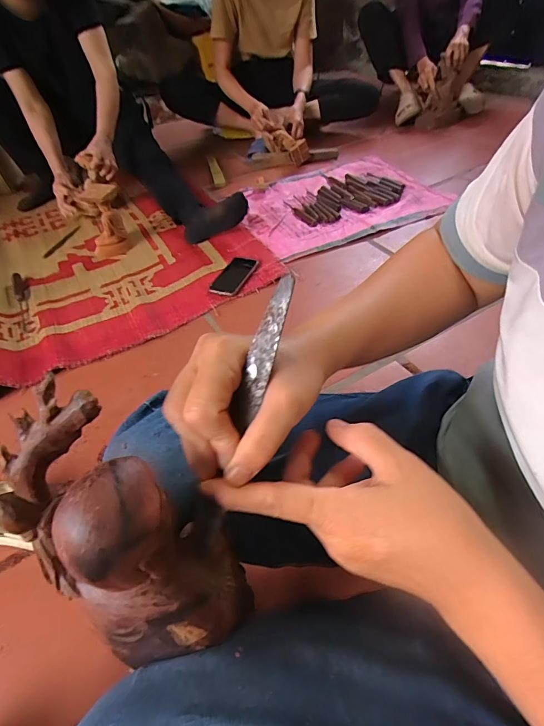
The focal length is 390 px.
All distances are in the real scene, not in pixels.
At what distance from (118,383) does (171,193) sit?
59.7cm

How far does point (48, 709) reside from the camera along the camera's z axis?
0.45 m

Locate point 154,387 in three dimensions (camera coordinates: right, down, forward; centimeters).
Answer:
(-24.0, 5.1, 80.4)

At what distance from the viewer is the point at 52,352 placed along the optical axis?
2.751 ft

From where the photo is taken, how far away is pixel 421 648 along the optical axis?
0.24 m

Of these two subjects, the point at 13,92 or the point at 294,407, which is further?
the point at 13,92

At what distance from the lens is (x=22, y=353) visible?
33.89 inches

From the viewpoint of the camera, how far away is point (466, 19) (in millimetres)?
1446

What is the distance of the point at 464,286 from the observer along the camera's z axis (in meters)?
0.33

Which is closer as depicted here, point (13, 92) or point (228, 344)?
point (228, 344)

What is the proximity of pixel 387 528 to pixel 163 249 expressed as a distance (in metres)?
1.06

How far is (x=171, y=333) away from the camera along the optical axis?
0.87m

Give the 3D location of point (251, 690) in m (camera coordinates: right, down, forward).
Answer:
(-0.011, 0.176, 0.212)

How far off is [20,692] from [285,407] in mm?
528

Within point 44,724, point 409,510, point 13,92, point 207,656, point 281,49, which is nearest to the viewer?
point 409,510

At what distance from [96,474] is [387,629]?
0.21 metres

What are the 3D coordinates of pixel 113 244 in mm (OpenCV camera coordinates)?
(-444, -333, 1101)

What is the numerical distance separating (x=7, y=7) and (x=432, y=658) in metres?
1.68

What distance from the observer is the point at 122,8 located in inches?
63.57

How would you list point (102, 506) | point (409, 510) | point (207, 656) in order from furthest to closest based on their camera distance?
point (207, 656), point (409, 510), point (102, 506)

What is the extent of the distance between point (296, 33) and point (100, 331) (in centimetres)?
131.7

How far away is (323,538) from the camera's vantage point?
219 millimetres

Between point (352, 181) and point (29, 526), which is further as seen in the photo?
point (352, 181)
